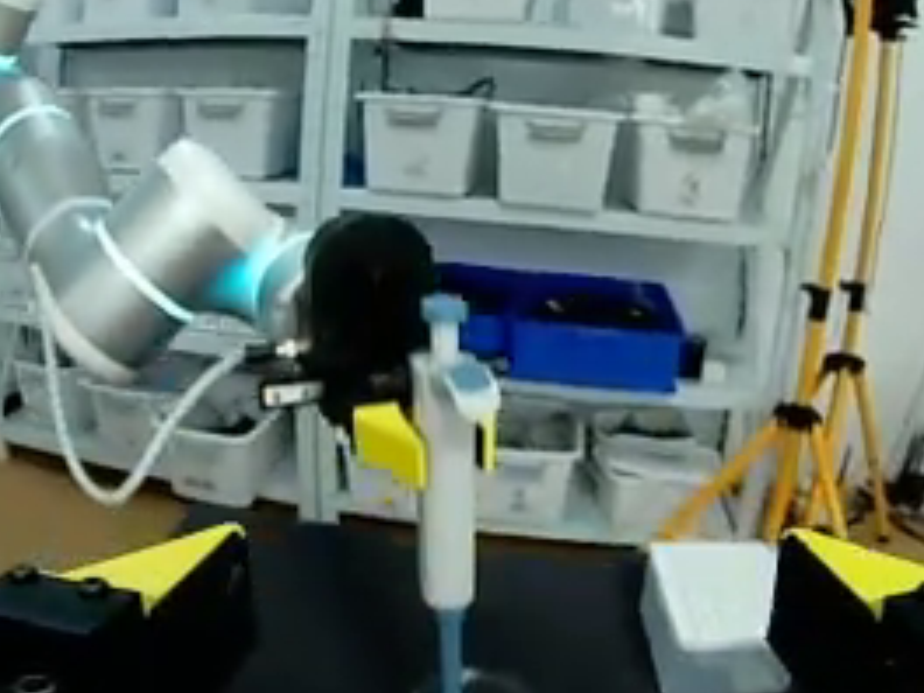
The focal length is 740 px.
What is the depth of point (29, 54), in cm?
214.3
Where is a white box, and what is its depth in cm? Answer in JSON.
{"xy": [554, 152], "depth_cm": 162.9}
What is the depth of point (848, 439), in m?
2.289
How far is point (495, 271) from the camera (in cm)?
226.6
